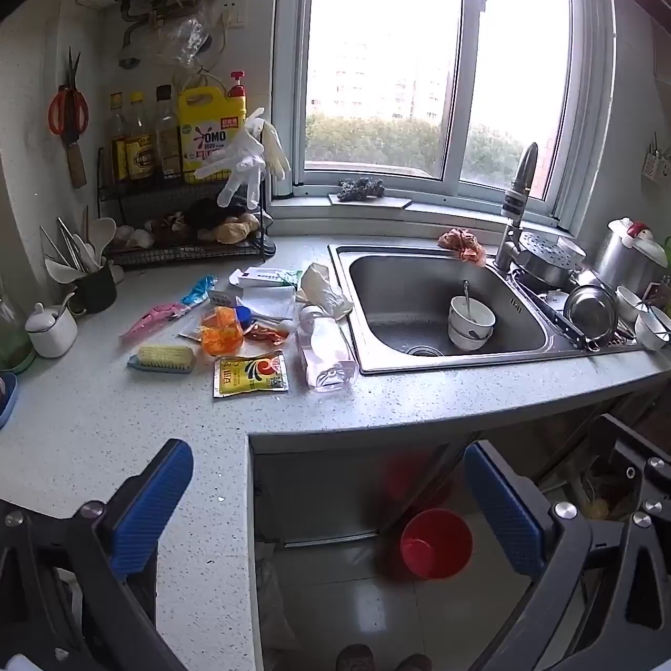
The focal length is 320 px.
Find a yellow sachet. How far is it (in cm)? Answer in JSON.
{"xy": [250, 375], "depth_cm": 41.5}
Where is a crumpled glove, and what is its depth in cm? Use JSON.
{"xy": [322, 292], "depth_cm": 49.8}
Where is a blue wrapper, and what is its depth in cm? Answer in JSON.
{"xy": [199, 290], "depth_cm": 53.2}
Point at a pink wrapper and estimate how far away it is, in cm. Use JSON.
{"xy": [151, 316], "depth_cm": 46.7}
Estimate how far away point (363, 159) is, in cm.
76.0
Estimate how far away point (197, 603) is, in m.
0.207
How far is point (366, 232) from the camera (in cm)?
77.2
